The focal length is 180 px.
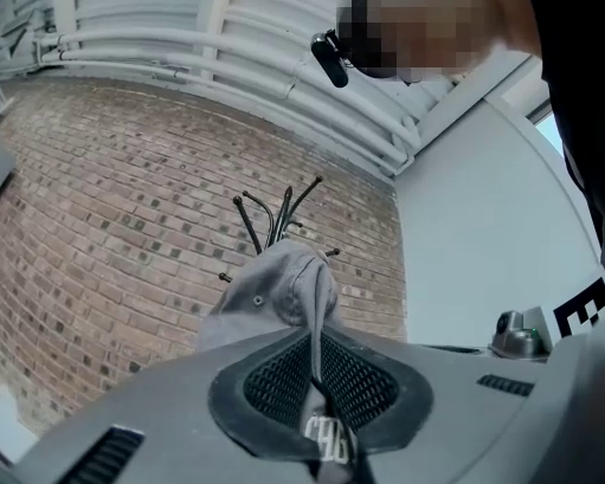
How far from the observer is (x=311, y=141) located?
1297mm

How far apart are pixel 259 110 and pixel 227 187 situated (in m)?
0.765

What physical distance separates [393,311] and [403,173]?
1274mm

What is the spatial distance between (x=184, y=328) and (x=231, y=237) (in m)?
0.415

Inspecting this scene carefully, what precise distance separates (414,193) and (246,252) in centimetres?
136.8

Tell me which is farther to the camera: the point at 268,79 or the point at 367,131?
the point at 367,131

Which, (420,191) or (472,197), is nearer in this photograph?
(472,197)

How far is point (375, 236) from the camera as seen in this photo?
3.806 feet

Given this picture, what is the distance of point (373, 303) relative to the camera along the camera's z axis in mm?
937

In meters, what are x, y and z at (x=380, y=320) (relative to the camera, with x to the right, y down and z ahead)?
(0.441, 0.448, 0.915)

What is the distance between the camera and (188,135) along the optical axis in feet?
2.834

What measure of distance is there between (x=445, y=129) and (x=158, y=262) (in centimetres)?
211.7

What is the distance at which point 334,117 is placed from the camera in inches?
41.23

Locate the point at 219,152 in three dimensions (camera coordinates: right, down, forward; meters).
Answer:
(-0.473, -0.508, 0.908)

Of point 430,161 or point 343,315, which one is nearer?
point 343,315

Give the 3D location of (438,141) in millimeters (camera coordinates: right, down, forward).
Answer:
(1149, -867, 1164)

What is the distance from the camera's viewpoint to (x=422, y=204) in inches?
47.40

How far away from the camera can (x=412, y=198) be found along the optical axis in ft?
4.305

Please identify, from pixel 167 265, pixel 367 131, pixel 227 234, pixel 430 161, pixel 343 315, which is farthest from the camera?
pixel 430 161

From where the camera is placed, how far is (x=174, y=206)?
0.705 meters

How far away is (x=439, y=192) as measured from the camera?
42.39 inches

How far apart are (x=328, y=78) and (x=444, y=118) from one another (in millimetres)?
964

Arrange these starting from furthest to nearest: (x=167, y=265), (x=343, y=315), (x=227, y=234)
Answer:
(x=343, y=315), (x=227, y=234), (x=167, y=265)
